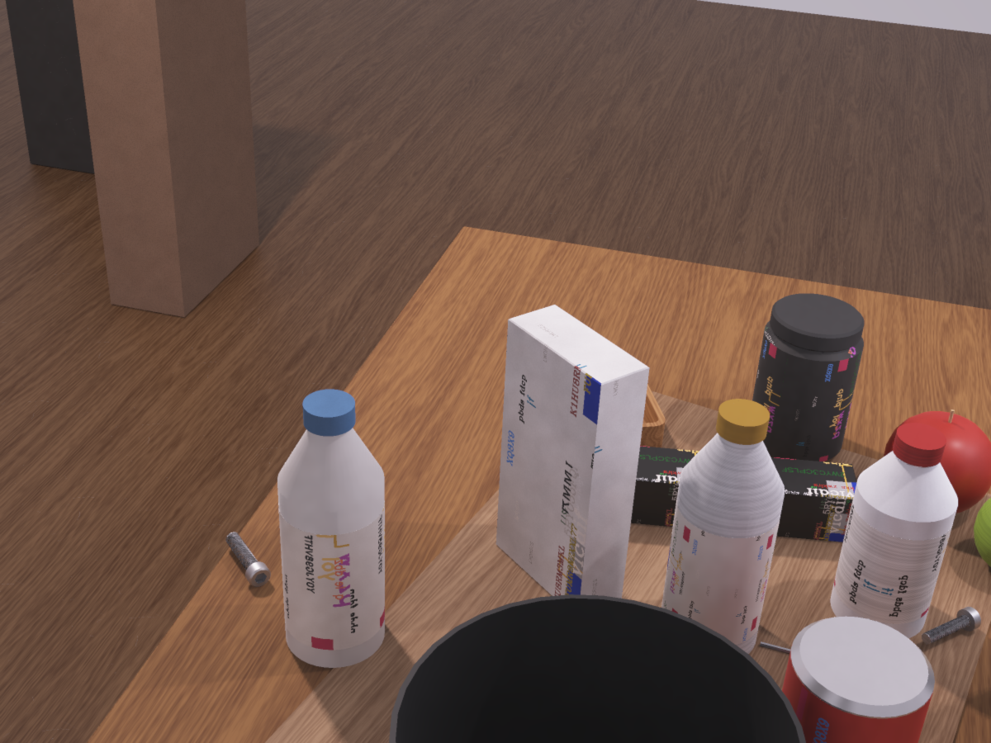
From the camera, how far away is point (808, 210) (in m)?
3.398

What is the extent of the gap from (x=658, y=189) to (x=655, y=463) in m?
2.605

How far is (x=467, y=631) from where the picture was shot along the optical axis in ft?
2.257

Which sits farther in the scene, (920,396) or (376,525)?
(920,396)

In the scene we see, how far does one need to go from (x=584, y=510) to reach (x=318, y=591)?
0.172 m

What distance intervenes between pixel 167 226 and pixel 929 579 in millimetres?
2106

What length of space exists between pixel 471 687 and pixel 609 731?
0.097m

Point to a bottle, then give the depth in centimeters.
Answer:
(897, 533), 81.5 centimeters

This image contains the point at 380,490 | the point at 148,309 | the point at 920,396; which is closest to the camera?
the point at 380,490

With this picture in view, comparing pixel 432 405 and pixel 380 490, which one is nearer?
pixel 380 490

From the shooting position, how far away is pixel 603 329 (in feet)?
3.949

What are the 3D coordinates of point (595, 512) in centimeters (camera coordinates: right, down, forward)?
(6.3, 8.8, 82.1)

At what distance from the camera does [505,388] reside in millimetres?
857

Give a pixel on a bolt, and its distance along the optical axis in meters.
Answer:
[962,622], 0.862 meters

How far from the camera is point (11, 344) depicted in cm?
265.3

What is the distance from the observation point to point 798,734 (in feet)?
2.069

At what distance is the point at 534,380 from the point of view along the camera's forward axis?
0.826m

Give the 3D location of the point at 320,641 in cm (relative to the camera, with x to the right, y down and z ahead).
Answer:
(-10.8, 16.6, 80.5)

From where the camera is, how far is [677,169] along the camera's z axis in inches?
141.77
